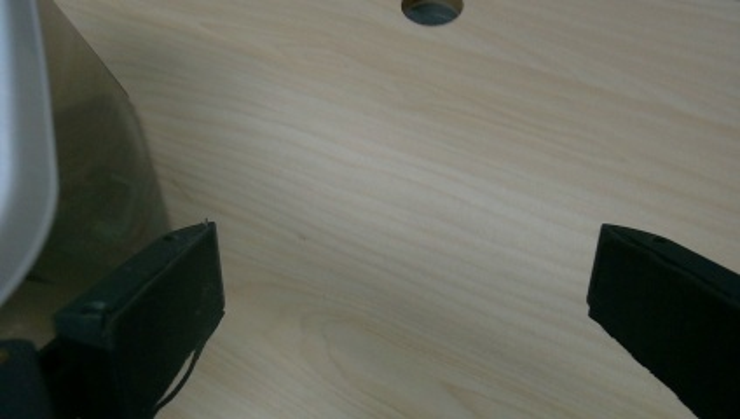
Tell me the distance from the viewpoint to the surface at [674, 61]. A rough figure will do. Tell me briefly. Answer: The distance between the lens and the surface at [674, 61] is 10 in.
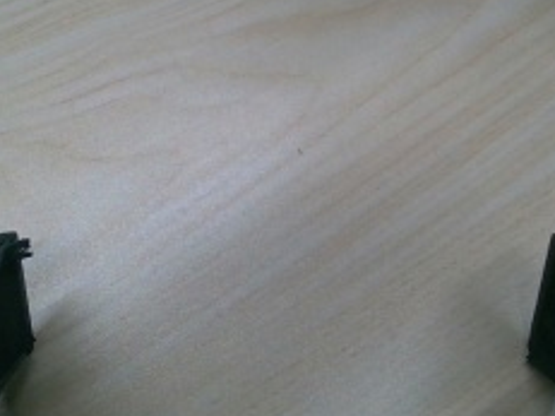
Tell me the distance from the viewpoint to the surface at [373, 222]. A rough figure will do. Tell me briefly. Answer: The distance between the lens and the surface at [373, 222] is 4 in.
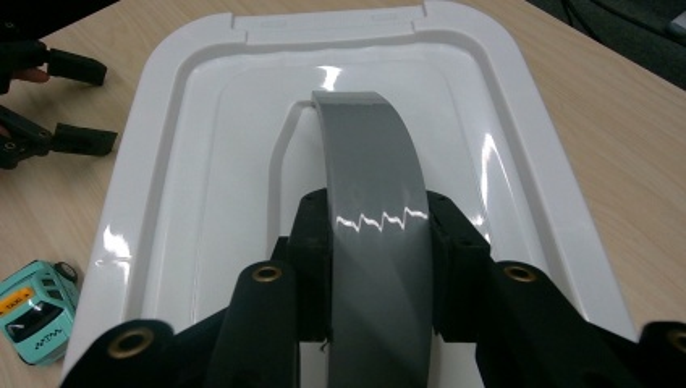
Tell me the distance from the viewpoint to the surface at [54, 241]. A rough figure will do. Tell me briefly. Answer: The distance between the lens and the surface at [54, 241] is 10 in.
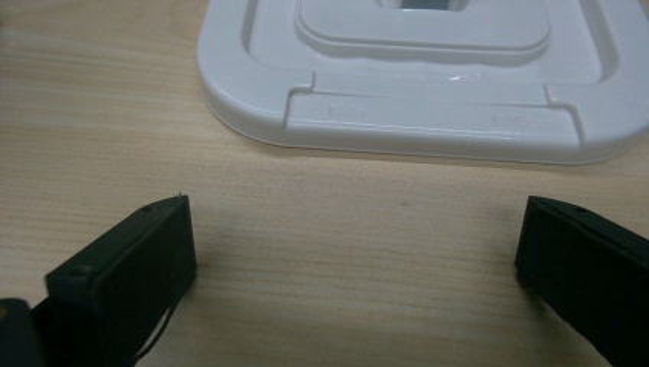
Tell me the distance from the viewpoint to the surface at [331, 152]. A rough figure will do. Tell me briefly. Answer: The distance between the lens and the surface at [331, 152] is 4 in.
